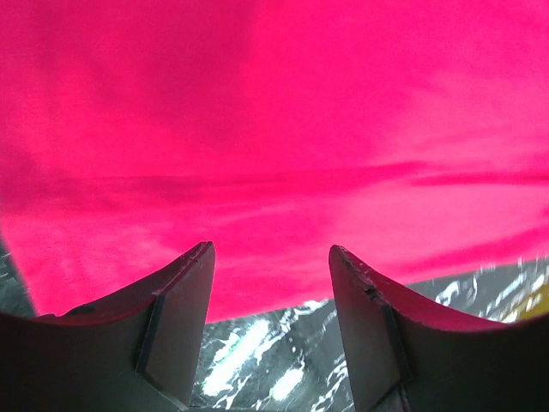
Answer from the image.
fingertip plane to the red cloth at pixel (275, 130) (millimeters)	55
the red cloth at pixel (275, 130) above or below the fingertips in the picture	above
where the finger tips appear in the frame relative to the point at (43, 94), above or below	below
